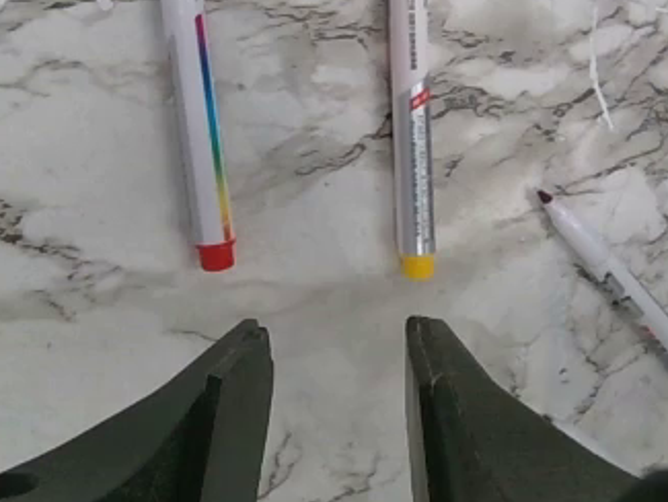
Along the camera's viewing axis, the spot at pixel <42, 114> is 19.3 centimetres out.
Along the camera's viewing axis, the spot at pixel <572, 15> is 24.0 centimetres out.
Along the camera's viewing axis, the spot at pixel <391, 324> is 24.2 centimetres out.
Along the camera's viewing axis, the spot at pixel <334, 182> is 22.4 centimetres out.
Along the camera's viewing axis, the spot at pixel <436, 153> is 23.4 centimetres out.
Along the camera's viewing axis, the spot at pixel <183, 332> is 21.9 centimetres out.
